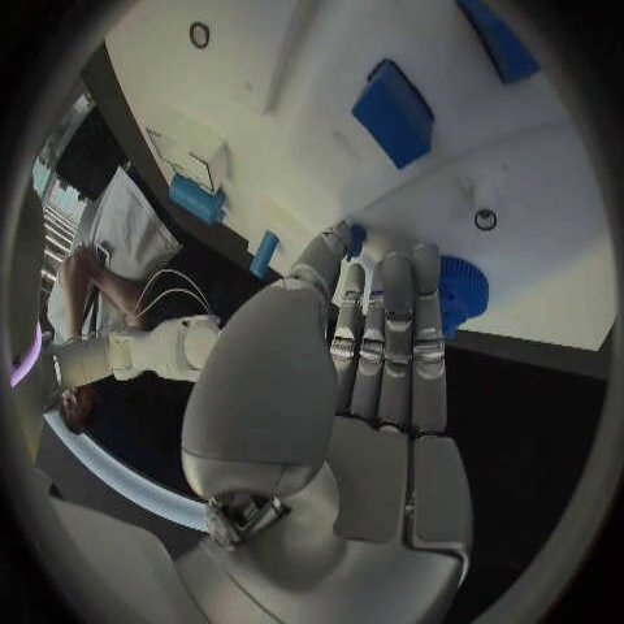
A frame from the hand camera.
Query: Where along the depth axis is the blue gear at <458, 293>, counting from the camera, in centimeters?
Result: 8.9 centimeters
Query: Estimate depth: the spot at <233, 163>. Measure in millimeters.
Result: 109 millimeters
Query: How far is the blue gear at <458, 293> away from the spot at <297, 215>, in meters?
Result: 0.123 meters
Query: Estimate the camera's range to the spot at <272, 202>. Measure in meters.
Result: 0.131 meters
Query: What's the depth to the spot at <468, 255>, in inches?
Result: 3.0 inches
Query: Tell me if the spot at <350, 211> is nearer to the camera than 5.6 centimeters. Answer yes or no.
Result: no
